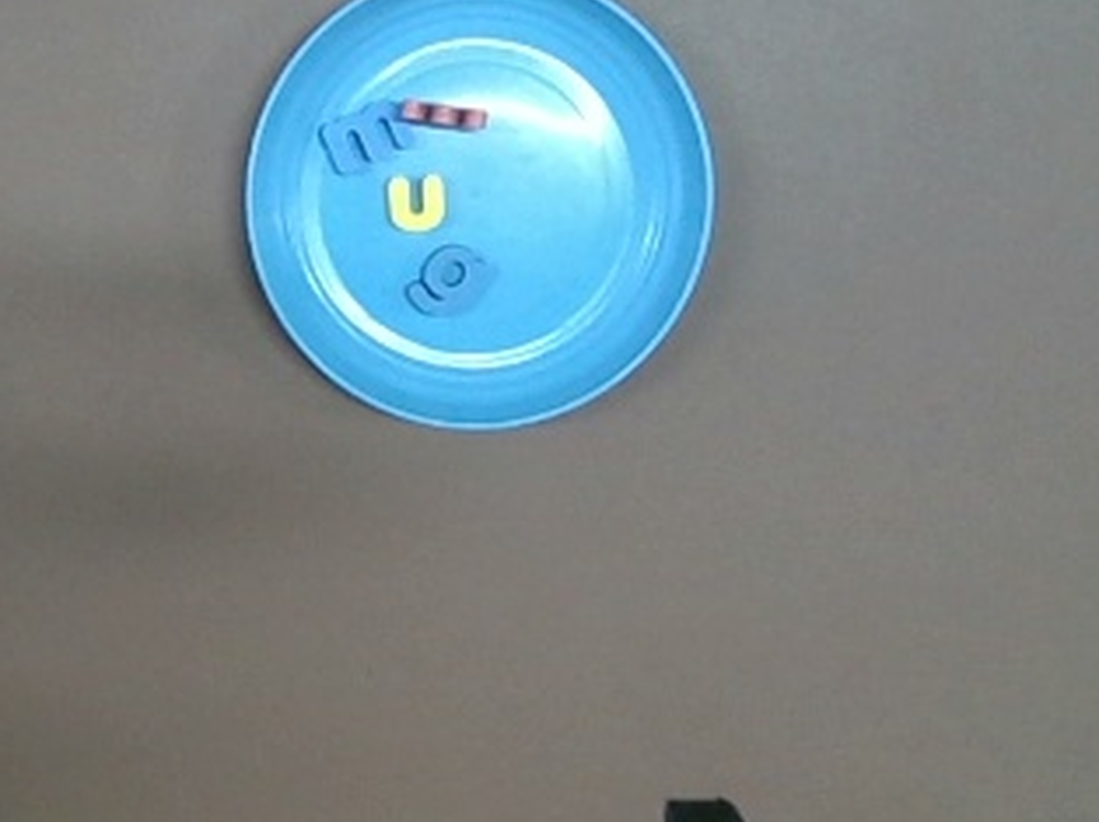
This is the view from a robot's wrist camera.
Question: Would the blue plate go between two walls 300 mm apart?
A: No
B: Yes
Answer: B

